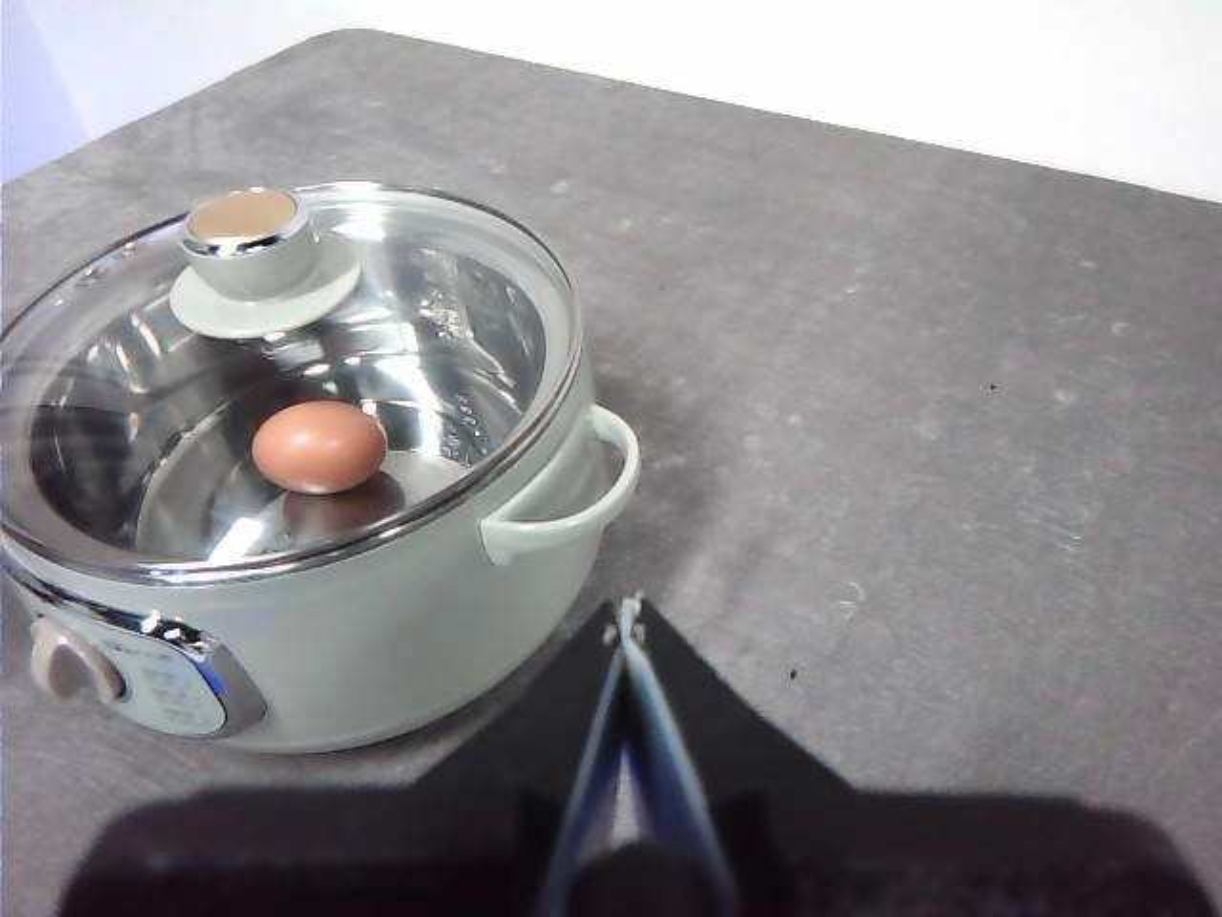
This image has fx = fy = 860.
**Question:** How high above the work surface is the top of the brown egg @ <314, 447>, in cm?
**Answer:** 8.7

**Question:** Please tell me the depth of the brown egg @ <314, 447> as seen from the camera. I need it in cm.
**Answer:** 38.9

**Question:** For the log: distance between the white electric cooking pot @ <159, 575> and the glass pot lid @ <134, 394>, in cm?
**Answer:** 16.0

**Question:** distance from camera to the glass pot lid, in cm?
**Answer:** 39.8

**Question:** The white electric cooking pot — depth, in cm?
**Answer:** 27.5

